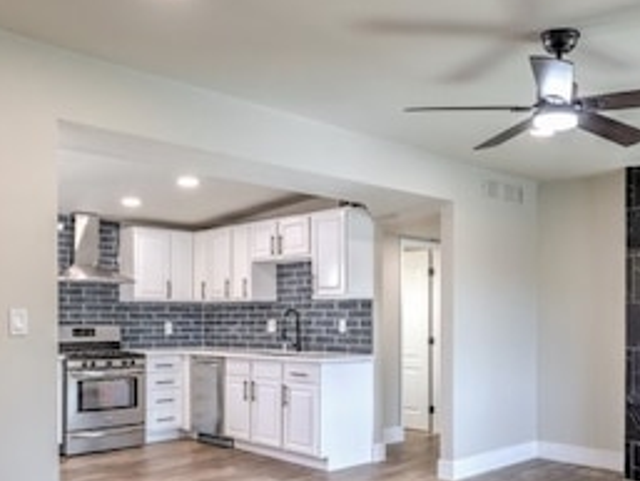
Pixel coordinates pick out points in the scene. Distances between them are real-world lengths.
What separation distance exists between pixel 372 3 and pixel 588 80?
4.47 ft

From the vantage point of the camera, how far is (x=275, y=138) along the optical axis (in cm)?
414

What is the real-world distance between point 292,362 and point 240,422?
105 cm

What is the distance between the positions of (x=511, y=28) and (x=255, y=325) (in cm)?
539

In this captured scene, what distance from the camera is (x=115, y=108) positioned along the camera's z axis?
3.48 m

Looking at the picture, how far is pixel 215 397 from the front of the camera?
22.7ft

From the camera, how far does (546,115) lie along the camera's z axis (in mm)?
2868

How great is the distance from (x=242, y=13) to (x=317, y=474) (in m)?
3.87

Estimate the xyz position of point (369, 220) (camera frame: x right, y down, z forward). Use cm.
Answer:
(48, -16, 653)

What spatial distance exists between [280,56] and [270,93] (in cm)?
54

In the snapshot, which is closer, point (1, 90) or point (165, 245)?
point (1, 90)

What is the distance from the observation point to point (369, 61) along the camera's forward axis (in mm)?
3355

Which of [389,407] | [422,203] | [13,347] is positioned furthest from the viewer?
[389,407]

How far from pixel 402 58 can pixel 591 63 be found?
0.89 metres

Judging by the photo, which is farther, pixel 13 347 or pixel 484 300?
pixel 484 300

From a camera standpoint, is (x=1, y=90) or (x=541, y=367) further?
(x=541, y=367)

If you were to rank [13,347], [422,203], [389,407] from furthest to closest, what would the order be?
[389,407], [422,203], [13,347]

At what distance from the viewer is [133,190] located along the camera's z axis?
6.30 m

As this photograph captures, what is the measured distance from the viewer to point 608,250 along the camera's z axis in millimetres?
5857

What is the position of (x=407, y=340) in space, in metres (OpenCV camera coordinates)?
(1.02, 1.18, 7.89)

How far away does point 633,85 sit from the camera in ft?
11.6

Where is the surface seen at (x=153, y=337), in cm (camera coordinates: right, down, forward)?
(-194, 117, 811)

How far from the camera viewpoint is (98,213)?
749cm
